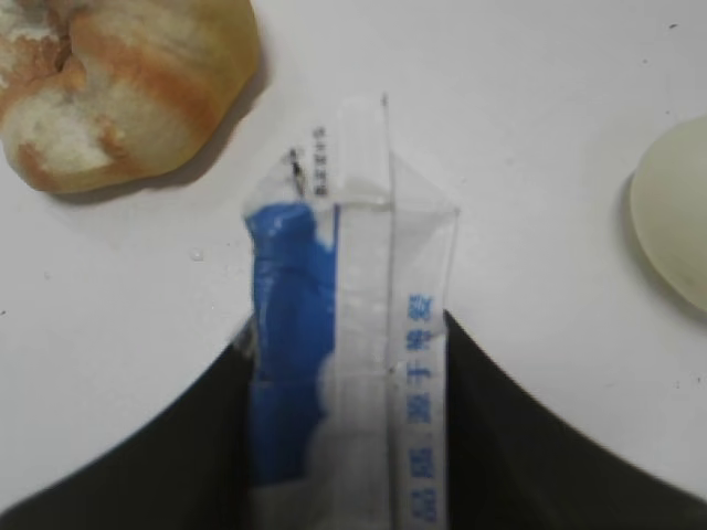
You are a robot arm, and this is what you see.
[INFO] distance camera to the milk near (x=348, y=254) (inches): 3
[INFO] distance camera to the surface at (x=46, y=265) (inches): 8
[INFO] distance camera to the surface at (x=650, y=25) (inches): 8
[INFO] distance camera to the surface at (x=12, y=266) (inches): 8
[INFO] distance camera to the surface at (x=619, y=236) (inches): 7
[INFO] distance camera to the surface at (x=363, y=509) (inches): 3
